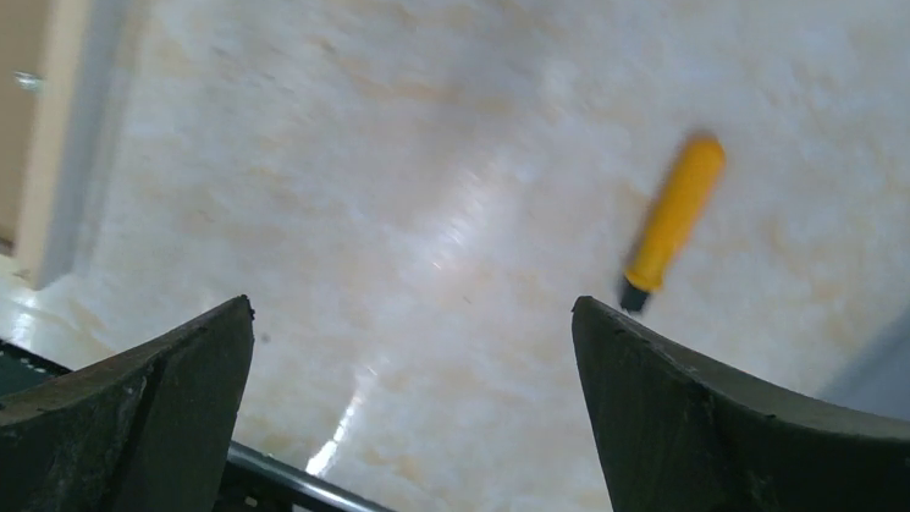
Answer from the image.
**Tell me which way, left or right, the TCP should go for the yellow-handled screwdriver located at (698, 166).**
right

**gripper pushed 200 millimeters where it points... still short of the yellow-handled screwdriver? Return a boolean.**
false

